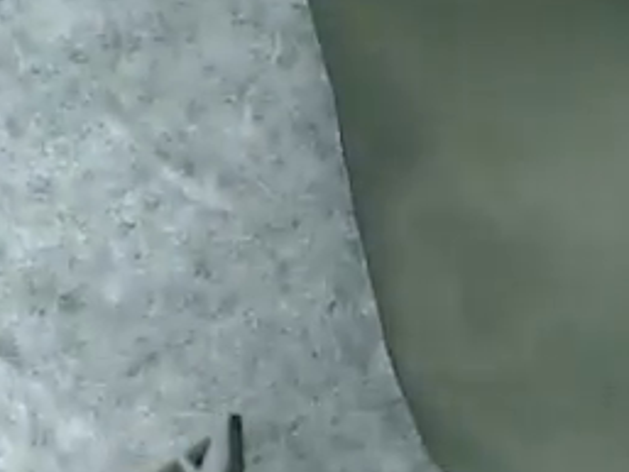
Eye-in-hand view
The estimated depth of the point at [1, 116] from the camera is one hundred ninety-three millimetres.
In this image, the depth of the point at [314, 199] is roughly one hundred ninety-six millimetres.
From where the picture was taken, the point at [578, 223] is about one hundred eighty-six millimetres away.
